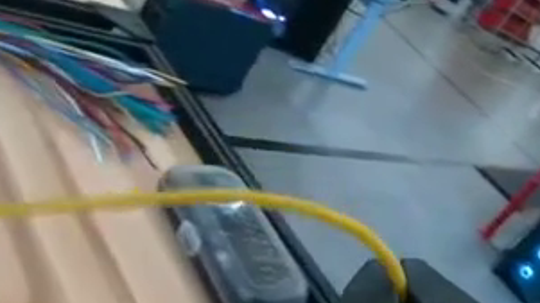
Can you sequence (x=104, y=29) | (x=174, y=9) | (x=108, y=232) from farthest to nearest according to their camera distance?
1. (x=174, y=9)
2. (x=104, y=29)
3. (x=108, y=232)

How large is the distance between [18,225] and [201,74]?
1.911 metres

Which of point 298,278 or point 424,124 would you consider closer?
point 298,278

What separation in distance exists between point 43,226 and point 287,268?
0.177 metres

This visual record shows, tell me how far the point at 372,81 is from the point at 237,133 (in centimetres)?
164.6

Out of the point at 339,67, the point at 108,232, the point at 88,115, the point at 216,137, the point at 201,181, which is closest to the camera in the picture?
the point at 108,232

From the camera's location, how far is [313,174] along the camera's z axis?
2359 mm

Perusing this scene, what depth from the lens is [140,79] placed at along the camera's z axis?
599 millimetres

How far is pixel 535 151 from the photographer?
173.06 inches

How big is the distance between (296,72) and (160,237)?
273.8 centimetres

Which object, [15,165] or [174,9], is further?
[174,9]

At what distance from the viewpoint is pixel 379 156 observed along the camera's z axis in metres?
2.847

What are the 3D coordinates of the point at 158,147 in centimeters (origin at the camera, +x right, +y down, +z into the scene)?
(-10.0, -0.3, 55.5)

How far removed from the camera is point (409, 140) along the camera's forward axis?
3249 mm

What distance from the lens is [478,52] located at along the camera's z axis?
15.679 feet

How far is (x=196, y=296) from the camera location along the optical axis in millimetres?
430

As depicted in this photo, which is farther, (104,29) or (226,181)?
(104,29)

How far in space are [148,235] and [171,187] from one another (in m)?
0.045

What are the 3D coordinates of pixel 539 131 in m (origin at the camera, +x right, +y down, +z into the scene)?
(2.260, -0.170, 4.678)

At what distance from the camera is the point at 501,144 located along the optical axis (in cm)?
412.8

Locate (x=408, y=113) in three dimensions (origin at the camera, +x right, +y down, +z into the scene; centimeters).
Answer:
(86.5, -23.4, 358.2)

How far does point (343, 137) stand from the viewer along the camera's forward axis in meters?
2.812

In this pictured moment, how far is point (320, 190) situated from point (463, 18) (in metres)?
3.187
